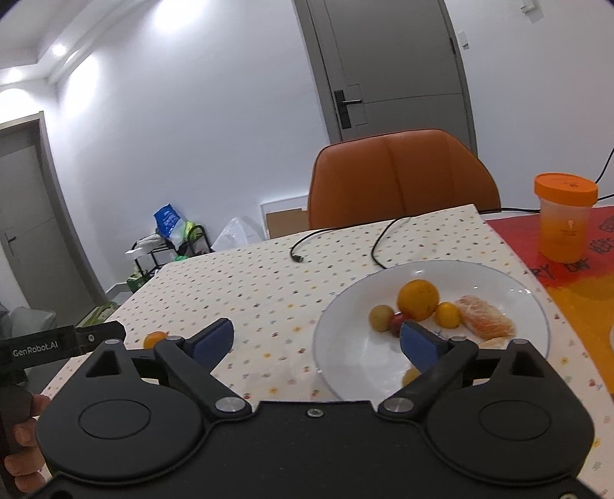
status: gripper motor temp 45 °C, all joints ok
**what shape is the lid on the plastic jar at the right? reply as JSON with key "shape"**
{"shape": "round"}

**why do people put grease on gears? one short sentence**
Grease cuts friction and wear between the gear teeth.

**The yellow-green fruit at column 381, row 318 to the white plate at column 345, row 357, how far? [millimetres] Digits only.**
53

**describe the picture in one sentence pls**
A black two-fingered gripper reaches over a speckled table with a dish of fruit-like items, with a brown chair and grey doors behind it.

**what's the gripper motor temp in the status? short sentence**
The gripper motor temp is 45 °C.

**Looking at this photo, what's the depth of the white plate at column 345, row 357? [millimetres] Digits only.**
241

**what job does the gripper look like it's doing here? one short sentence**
It seems to be picking up or placing fruit-like items at a dish on the table.

